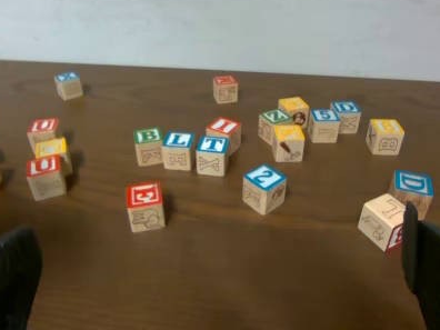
**For the red cube at (x=145, y=205), what's the left/right correction for the gripper?**
6.3 cm to the left

**fingertips—the white cube at (x=384, y=221) distance?**
Roughly 23.6 cm

**Along the line the hand is pointing, how far ahead of the fingertips does the red cube at (x=145, y=205) lie?**
Roughly 17.7 cm

